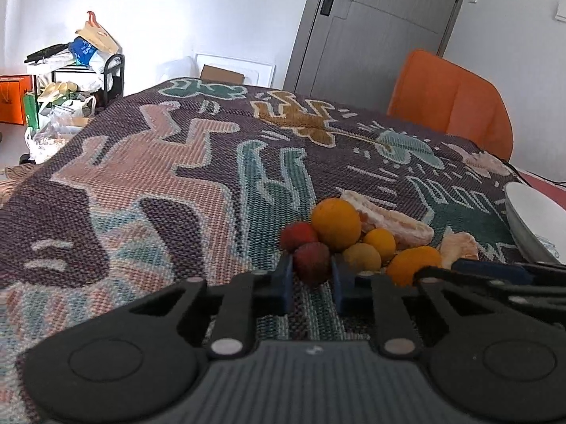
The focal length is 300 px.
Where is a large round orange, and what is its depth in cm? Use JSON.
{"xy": [336, 221], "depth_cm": 19.0}
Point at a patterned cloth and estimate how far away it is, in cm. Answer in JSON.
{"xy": [188, 178], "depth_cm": 22.0}
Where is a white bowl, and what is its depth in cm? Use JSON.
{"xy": [545, 232], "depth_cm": 32.1}
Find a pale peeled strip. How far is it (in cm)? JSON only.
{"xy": [411, 233], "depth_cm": 22.0}
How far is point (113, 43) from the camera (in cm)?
121.5
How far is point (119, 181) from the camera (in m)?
0.193
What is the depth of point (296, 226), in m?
0.187
